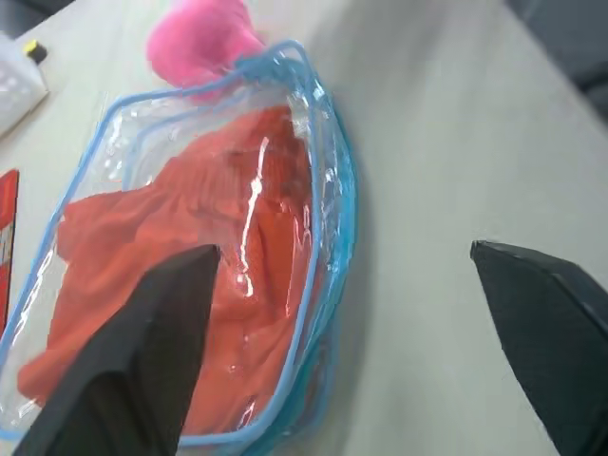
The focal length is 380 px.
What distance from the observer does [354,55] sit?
0.936ft

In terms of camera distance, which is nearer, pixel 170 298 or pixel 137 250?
pixel 170 298

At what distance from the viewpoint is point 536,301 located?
0.243 ft

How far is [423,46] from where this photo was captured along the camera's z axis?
0.258m

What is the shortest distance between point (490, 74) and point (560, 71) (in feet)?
0.114

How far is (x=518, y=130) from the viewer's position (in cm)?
19.5

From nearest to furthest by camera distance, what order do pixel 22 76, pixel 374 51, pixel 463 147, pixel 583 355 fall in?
pixel 583 355, pixel 463 147, pixel 374 51, pixel 22 76

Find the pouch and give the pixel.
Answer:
[327,171]

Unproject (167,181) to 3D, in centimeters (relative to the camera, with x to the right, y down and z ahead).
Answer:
(-8.0, -2.8, 22.3)

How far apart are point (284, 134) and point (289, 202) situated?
4.9cm

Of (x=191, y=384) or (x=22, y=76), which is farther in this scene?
(x=22, y=76)

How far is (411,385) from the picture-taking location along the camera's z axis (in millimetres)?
156

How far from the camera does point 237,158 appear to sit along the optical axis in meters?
0.211

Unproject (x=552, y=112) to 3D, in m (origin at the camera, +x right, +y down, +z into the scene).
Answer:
(0.128, -0.060, 0.192)

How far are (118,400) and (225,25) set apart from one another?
30.7 centimetres

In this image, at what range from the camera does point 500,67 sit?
22.0 centimetres

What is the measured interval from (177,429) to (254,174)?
0.478 feet

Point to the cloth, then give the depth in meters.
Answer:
(249, 332), 0.163 meters

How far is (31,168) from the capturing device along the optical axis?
0.468 metres
